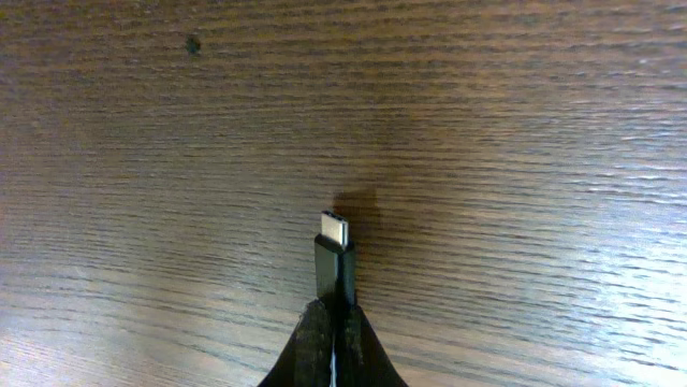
The distance between the lens and point (514, 139) is 0.071 m.
The camera is separated from point (99, 197) by 0.112 m.
The distance between the lens and point (670, 170) is 0.066 m.
Judging by eye, point (581, 264) is 0.077 m from the camera.
